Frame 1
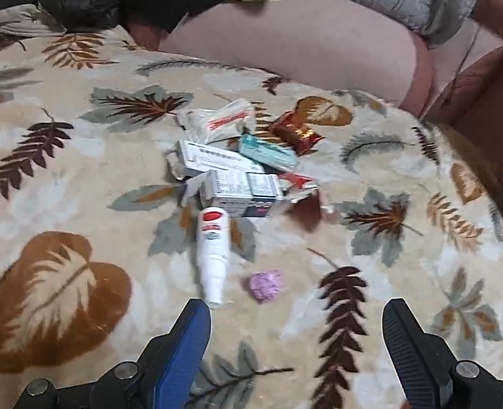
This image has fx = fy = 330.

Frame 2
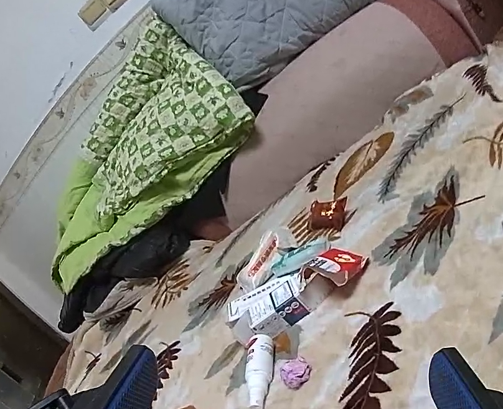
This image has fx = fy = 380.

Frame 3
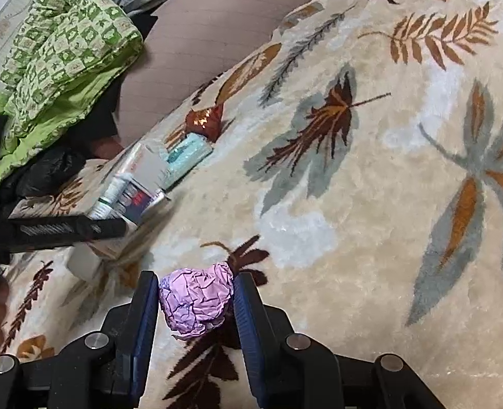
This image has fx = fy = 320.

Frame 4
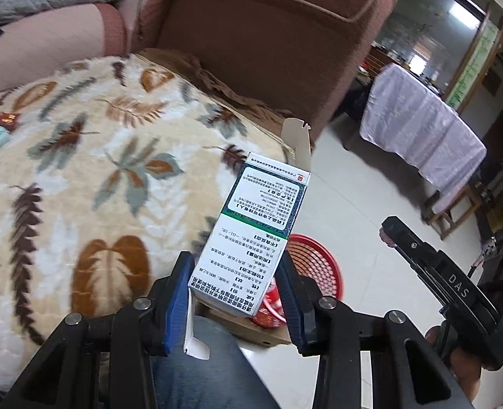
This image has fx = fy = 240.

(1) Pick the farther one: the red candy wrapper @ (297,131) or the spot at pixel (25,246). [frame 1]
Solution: the red candy wrapper @ (297,131)
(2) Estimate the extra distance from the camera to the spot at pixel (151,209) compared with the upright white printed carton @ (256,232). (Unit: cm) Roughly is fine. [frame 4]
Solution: 21 cm
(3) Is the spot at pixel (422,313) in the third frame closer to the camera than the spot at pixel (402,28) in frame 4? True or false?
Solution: true
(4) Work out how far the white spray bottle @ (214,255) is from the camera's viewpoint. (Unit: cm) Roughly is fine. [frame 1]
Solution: 28 cm
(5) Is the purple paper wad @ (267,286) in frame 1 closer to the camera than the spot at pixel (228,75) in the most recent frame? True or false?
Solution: true
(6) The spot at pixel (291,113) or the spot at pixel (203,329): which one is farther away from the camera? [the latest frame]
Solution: the spot at pixel (291,113)
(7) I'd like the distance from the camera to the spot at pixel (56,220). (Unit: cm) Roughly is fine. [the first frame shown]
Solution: 27 cm
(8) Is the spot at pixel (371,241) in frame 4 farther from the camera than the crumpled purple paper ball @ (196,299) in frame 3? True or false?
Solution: true
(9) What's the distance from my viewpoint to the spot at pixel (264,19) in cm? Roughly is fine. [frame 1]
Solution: 61 cm
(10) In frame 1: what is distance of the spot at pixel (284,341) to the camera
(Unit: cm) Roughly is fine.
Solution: 26 cm
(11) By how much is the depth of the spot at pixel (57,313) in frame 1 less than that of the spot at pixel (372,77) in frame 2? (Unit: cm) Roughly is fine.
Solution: 55 cm
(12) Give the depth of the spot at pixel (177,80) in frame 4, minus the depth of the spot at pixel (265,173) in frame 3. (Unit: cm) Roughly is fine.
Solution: 33 cm
